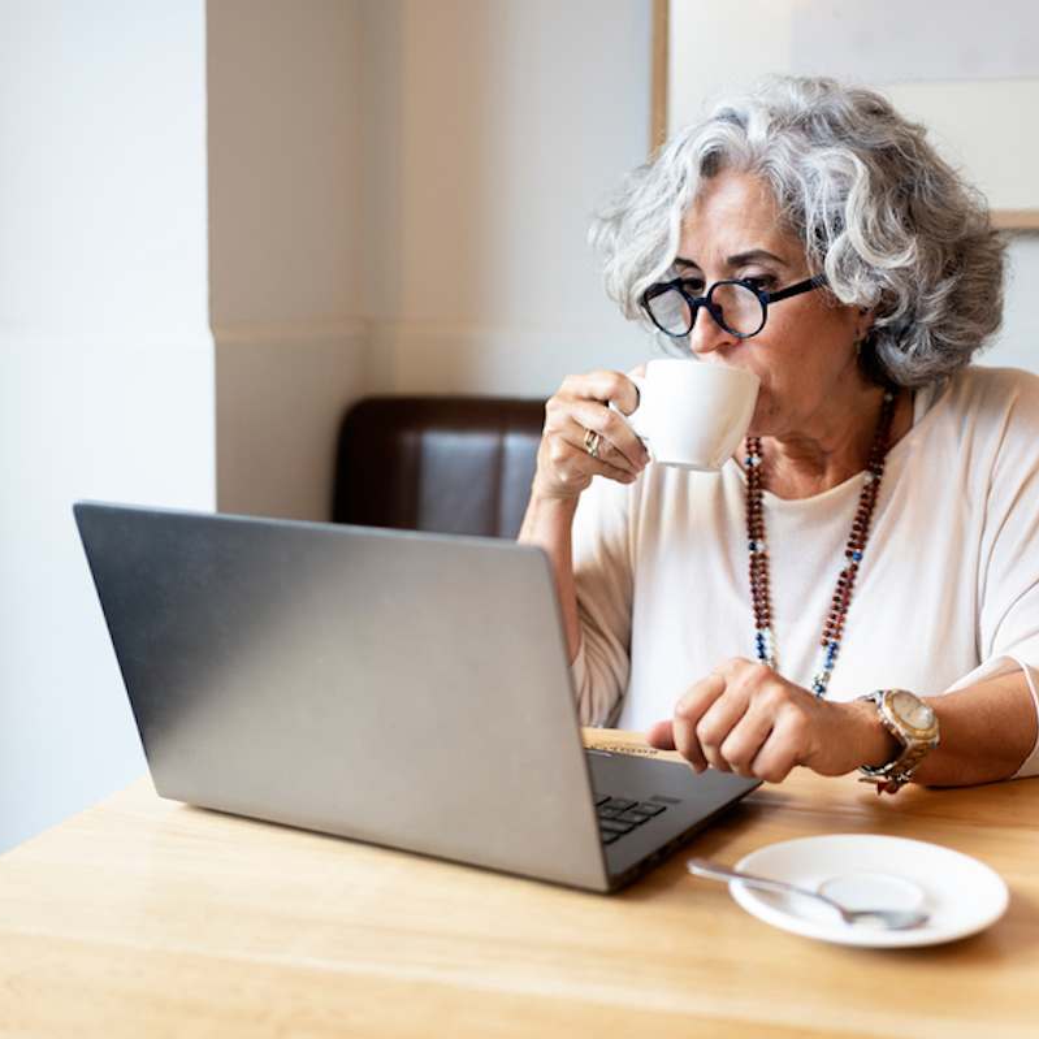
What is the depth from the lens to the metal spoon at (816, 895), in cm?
88.0
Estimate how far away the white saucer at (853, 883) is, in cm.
90.7
